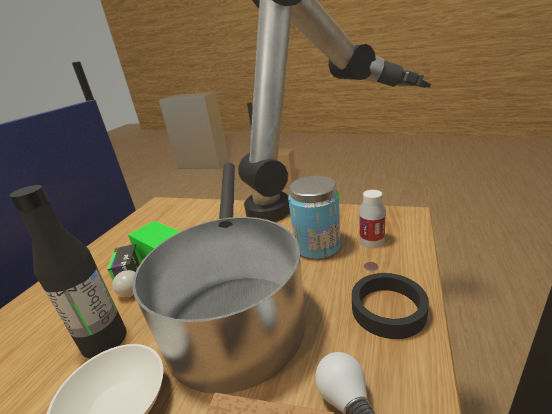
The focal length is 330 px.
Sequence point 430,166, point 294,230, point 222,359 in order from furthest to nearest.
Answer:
1. point 430,166
2. point 294,230
3. point 222,359

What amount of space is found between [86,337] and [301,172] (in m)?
2.56

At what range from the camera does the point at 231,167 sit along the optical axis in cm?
60.6

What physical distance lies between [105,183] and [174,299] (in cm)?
51.8

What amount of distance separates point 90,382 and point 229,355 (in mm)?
182

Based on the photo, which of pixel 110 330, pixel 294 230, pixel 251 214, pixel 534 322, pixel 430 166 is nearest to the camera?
pixel 110 330

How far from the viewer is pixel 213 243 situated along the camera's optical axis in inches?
19.59

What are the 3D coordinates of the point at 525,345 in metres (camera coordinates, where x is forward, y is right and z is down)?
(1.167, 0.889, 0.493)

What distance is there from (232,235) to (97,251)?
0.35 metres

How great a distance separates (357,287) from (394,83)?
22.28 inches

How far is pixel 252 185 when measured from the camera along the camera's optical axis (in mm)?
655

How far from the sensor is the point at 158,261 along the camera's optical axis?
440 mm

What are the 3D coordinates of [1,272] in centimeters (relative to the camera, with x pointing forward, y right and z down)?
(63.3, -53.0, 12.7)

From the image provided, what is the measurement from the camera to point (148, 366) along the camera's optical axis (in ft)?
1.28

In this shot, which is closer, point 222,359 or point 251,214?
point 222,359

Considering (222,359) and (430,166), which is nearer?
(222,359)

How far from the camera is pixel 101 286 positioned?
41.5cm

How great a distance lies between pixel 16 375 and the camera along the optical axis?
1.390 ft

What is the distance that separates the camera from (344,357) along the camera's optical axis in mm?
332

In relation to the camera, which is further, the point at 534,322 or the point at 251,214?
the point at 534,322

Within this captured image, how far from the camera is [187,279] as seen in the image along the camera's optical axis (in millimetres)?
491

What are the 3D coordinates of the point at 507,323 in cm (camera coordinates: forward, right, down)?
(125.5, 88.7, 44.8)

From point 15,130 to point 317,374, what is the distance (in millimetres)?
714
